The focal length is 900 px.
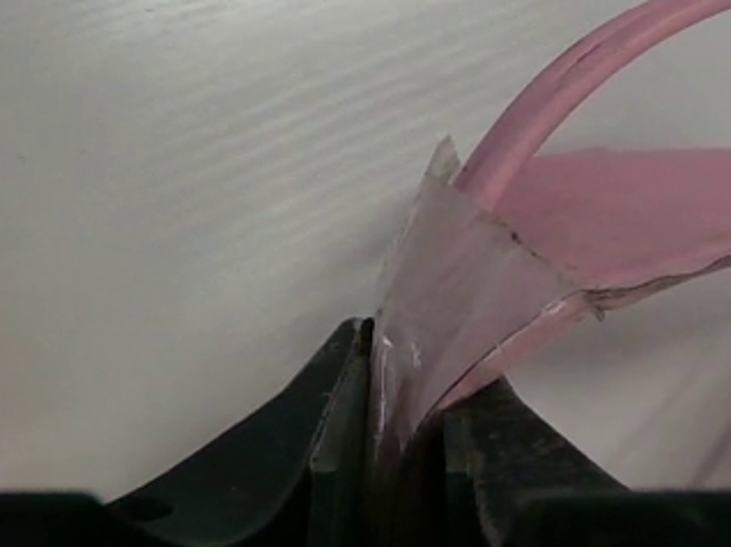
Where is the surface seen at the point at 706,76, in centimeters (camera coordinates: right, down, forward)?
(9.8, -5.7, 24.9)

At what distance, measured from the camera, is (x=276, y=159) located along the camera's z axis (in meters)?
0.221

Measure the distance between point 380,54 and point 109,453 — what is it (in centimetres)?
11.6

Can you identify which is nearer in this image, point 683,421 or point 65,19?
point 65,19

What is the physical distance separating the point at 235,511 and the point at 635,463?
0.656 feet

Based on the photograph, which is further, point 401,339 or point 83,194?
point 83,194

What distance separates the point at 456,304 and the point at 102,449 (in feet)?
0.420

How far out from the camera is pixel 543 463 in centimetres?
8.7

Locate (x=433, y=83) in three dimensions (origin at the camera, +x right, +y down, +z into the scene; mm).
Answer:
(18, -49, 230)

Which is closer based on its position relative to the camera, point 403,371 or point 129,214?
point 403,371

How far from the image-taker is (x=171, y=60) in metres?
0.214

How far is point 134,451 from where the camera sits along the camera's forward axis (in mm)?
218

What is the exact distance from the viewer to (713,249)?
0.131m

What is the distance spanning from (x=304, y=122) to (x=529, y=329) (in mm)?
125

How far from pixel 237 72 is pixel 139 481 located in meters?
0.100

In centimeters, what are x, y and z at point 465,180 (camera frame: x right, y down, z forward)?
(1.6, -1.4, 13.8)

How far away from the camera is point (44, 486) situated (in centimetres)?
21.4

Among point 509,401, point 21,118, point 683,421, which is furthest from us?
point 683,421

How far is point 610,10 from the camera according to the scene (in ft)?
0.788

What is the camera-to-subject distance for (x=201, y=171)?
217 mm

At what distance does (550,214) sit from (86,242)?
0.119 meters

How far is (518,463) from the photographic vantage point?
0.285 feet

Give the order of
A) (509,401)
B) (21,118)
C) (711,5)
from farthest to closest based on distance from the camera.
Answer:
1. (21,118)
2. (711,5)
3. (509,401)
